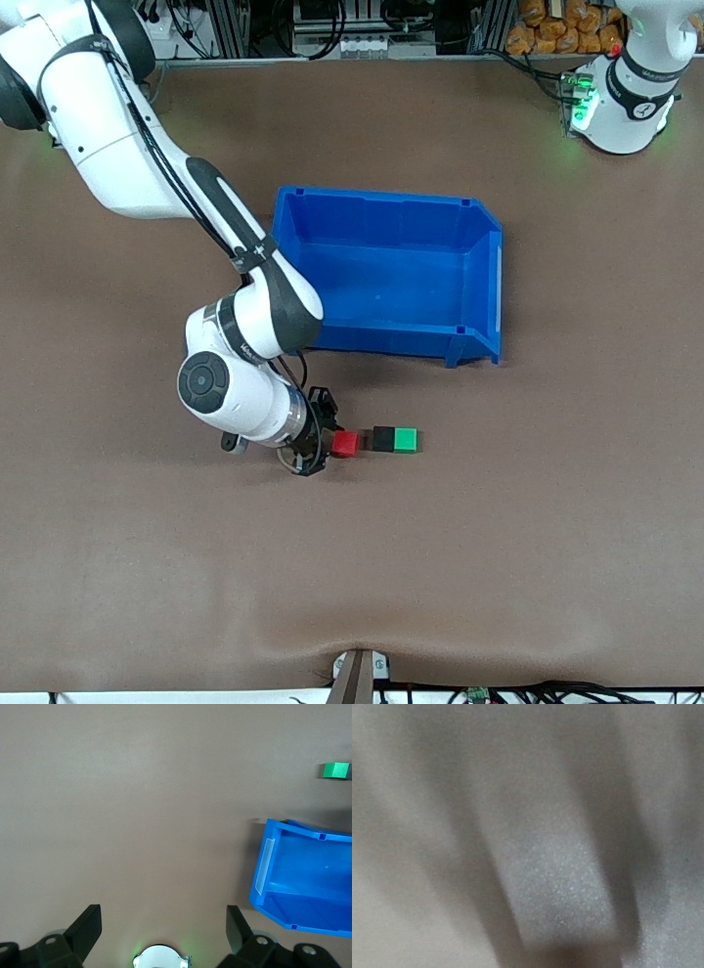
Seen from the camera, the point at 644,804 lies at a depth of 145 millimetres.
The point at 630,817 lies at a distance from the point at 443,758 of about 57 millimetres.
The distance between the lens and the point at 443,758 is 145 millimetres.
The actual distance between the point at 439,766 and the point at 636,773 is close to 57 millimetres.
